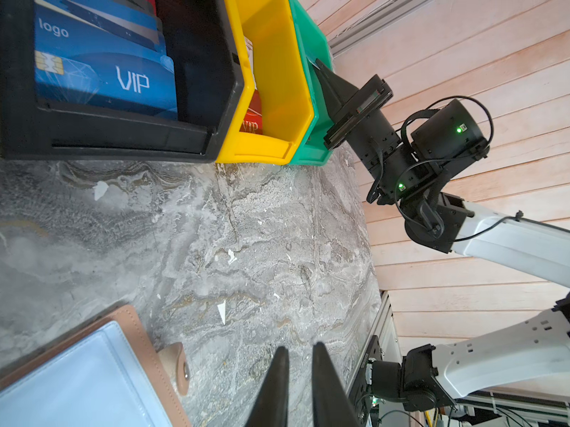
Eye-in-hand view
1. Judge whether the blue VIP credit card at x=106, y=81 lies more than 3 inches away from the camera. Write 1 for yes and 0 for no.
1
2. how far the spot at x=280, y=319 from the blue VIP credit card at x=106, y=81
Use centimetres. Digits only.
26.3
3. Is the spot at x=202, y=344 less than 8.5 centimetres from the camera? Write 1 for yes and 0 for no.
0
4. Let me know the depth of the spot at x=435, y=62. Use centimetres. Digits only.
62.1
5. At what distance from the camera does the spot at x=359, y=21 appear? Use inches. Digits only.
26.4
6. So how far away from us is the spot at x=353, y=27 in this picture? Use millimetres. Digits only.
684
